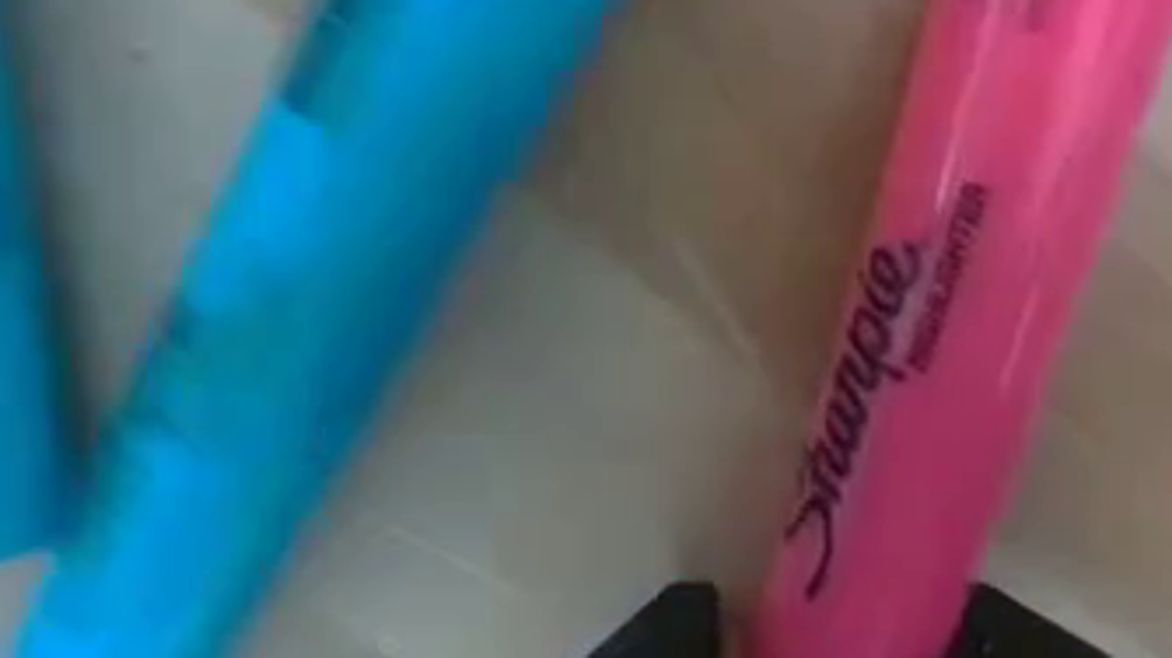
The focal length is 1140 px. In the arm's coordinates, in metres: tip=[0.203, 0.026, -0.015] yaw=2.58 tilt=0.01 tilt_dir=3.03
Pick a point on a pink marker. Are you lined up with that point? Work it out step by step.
Pink marker: at (942, 390)
Spot straight below the gripper: (829, 617)
Error right in the picture ≈ 0.006 m
Error up in the picture ≈ 0.028 m
Picture right, in the arm's axes = (cos(yaw), sin(yaw)) = (cos(2.58), sin(2.58)) = (-0.846, 0.533)
Picture up, in the arm's axes = (-sin(yaw), cos(yaw)) = (-0.533, -0.846)
Move = error right · picture right + error up · picture up = 0.006 · (-0.846, 0.533) + 0.028 · (-0.533, -0.846) = (-0.020, -0.020) m
New position = tip + move = (0.203, 0.026) + (-0.020, -0.020) = (0.183, 0.006) m
Distance to move = √((-0.020)² + (-0.020)²) = 0.028 m
Lined up (within 0.02 m)? 0.028 ≥ 0.02, so no
